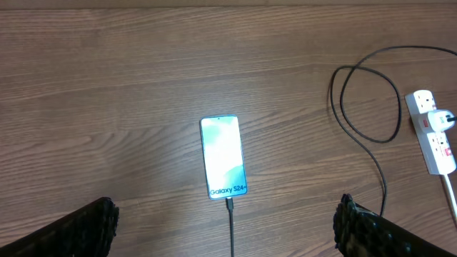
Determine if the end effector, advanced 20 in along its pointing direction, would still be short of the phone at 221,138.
No.

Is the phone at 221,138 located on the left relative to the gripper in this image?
Yes.

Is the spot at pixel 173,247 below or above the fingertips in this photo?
Below.

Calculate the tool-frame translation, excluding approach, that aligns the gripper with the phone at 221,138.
0.6 in left, then 5.8 in down.

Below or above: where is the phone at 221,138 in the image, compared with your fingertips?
Above.

